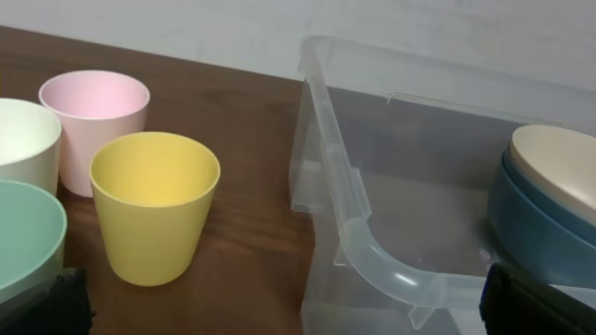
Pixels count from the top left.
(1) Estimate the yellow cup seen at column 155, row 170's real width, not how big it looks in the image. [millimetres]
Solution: around 67 millimetres
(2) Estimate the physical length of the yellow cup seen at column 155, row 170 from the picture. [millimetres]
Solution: around 100 millimetres
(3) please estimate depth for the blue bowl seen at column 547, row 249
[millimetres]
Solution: around 319 millimetres
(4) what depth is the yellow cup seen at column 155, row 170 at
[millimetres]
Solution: around 292 millimetres
